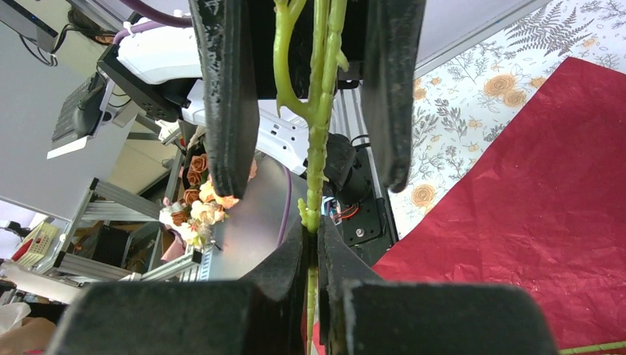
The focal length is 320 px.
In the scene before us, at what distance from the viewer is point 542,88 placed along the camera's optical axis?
1.420 ft

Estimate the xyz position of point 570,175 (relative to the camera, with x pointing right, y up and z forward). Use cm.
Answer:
(30.9, 0.7, 38.4)

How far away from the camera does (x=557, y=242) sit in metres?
0.365

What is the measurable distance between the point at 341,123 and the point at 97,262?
219.4cm

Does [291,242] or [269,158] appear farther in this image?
[269,158]

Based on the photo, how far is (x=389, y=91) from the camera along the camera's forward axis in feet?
0.283

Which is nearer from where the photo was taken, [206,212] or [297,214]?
[297,214]

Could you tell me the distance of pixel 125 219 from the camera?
226.4cm

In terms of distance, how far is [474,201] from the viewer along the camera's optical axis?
44.9 centimetres

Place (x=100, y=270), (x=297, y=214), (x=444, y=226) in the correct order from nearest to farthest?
(x=444, y=226) → (x=297, y=214) → (x=100, y=270)

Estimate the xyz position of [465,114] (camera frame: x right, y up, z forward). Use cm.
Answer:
(25.0, 11.2, 53.1)

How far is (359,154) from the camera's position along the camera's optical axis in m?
0.616

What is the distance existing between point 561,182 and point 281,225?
47.7 centimetres

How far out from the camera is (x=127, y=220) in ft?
7.490

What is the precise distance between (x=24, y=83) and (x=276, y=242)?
174.4 cm

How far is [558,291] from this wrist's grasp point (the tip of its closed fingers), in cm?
34.8

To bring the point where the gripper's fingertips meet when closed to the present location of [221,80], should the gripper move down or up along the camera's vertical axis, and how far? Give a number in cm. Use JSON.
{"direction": "up", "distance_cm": 4.4}

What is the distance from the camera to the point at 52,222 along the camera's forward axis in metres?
1.835

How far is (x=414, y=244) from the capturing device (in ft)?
1.547

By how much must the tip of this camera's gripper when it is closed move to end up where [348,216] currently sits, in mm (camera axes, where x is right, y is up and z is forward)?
(59, -44, 419)

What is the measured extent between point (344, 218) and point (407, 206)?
0.381 feet

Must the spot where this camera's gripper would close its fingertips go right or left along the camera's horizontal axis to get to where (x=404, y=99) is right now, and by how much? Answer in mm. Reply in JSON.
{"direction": "right", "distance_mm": 25}

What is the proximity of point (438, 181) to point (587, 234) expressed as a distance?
0.644ft

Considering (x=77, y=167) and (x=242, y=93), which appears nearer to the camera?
(x=242, y=93)

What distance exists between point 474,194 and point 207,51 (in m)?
0.450

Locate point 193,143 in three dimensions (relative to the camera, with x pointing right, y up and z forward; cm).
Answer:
(-37.8, 11.4, 97.8)

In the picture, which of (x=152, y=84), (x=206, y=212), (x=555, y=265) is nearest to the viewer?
(x=555, y=265)
